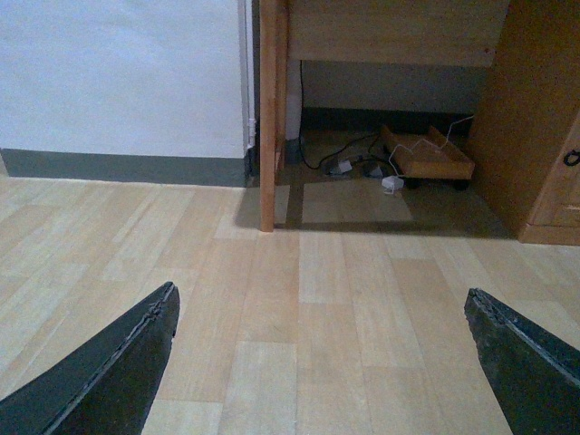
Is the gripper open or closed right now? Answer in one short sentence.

The gripper is open, with its two dark fingers spread wide apart.

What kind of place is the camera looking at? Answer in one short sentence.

It is an indoor room with a light wood-plank floor, a white wall and a wooden desk.

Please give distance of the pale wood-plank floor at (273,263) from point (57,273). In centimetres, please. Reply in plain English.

Straight-line distance, the pale wood-plank floor at (273,263) to point (57,273): 53.0 centimeters.

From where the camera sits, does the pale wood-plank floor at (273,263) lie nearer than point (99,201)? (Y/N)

Y

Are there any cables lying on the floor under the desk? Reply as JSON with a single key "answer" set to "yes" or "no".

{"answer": "yes"}

